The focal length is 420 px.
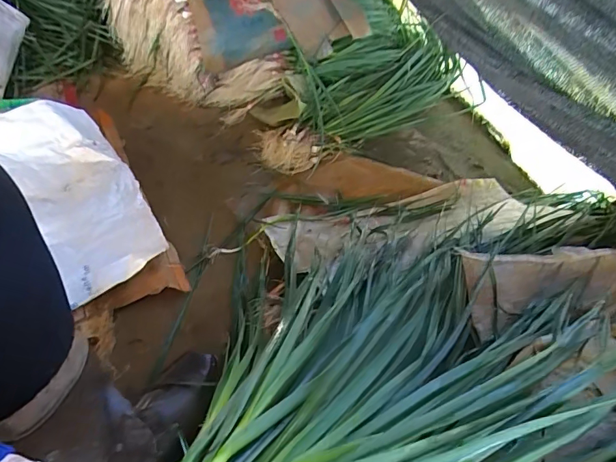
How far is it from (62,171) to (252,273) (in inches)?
17.18

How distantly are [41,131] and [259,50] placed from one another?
0.515m

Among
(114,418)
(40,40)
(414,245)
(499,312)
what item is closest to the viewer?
(114,418)

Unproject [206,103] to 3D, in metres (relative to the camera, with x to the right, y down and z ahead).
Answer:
(-0.262, -0.330, 1.091)

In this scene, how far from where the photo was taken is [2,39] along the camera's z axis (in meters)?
1.005

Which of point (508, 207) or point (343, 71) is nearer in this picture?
point (508, 207)

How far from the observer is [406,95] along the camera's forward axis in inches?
39.11

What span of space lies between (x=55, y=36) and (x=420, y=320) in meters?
1.222

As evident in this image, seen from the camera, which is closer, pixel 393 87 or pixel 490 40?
pixel 490 40

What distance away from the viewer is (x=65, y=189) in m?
0.809

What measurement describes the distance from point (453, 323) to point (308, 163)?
0.555 m

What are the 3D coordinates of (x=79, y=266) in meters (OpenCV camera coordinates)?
(-0.380, 0.059, 0.701)

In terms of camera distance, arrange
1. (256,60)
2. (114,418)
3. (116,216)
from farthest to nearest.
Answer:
1. (256,60)
2. (116,216)
3. (114,418)

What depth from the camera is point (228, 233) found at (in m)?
0.865

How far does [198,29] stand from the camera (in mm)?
959

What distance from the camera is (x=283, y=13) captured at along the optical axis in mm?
1027

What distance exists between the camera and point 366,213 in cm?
86.1

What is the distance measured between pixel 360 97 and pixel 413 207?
1.045 ft

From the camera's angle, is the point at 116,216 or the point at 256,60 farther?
the point at 256,60

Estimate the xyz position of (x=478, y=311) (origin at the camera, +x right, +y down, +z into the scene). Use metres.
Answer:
(0.211, 0.099, 0.520)

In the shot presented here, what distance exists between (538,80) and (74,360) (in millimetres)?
812

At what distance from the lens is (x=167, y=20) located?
0.962 m

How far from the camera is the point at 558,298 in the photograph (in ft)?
1.735
